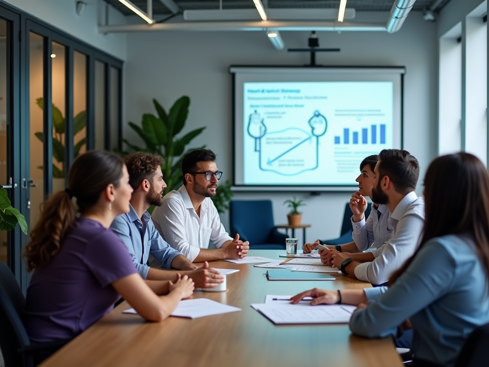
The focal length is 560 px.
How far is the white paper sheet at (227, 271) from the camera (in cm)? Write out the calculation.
Edges: (211, 269), (239, 270)
Real size ~ 14.2 cm
Apparent size = sqrt((239 - 211)**2 + (270 - 269)**2) = 28 px
Distance from the camera = focal length * real size / apparent size = 560 * 14.2 / 28 = 284.0 cm
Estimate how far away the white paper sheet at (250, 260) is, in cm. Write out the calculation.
Edges: (226, 260), (277, 260)
Real size ~ 30.2 cm
Apparent size = 277 - 226 = 51 px
Distance from the camera = focal length * real size / apparent size = 560 * 30.2 / 51 = 331.6 cm
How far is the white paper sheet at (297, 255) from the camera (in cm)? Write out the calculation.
Edges: (279, 255), (320, 255)
Real size ~ 24.7 cm
Apparent size = 320 - 279 = 41 px
Distance from the camera = focal length * real size / apparent size = 560 * 24.7 / 41 = 337.4 cm
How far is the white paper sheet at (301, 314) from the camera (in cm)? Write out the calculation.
Edges: (261, 313), (351, 313)
Real size ~ 31.3 cm
Apparent size = 351 - 261 = 90 px
Distance from the camera = focal length * real size / apparent size = 560 * 31.3 / 90 = 194.8 cm
